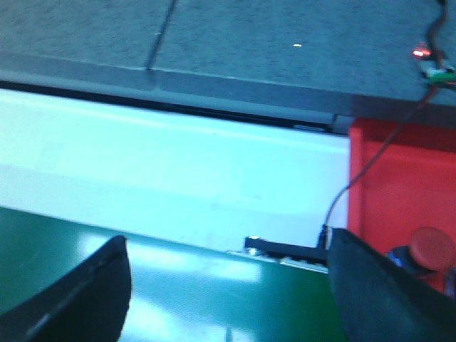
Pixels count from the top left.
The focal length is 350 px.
Can you see if the red cap is left of the fingertips? Reply YES or NO.
=> NO.
tcp to the red cap along the approach axis, how far
=> The red cap: 16.6 cm.
